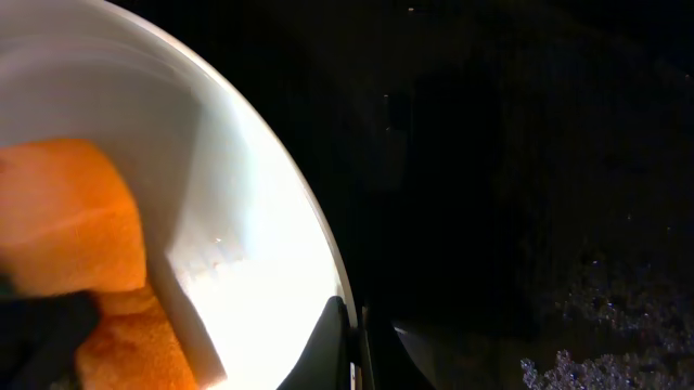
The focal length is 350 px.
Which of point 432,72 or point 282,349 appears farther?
point 282,349

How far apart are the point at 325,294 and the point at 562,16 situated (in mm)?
91

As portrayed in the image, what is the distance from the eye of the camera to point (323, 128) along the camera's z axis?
9.7cm

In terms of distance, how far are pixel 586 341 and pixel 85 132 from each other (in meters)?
0.161

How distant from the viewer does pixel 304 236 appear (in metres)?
0.100

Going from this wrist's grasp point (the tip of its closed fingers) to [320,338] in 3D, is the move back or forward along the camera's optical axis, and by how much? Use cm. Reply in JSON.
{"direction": "back", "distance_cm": 2.6}

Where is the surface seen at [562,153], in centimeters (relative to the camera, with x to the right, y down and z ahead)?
(5.3, -1.0, 8.4)

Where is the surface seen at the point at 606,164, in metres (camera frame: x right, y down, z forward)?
(0.062, -0.007, 0.083)

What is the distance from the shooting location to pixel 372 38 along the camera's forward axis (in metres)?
0.090

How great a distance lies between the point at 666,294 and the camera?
0.085m

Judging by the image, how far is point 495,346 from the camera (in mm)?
98

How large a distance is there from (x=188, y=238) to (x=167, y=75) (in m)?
0.050

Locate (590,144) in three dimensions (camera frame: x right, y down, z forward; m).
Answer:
(0.058, -0.012, 0.083)

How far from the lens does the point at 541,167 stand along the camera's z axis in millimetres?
86

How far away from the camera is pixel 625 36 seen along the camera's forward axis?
0.077 m

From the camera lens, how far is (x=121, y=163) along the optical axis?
11.3cm

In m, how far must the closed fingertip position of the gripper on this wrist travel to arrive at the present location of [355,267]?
0.016

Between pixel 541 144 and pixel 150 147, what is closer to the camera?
pixel 541 144

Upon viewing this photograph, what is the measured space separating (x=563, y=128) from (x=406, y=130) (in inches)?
1.46

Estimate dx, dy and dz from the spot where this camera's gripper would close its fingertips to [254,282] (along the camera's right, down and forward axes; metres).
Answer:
(-0.027, -0.008, 0.013)

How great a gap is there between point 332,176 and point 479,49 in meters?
0.049

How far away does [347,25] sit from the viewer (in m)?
0.090

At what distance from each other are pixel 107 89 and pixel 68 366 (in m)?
0.081

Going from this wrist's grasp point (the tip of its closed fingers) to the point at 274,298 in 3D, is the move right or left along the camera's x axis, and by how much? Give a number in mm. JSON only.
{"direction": "left", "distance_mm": 21}
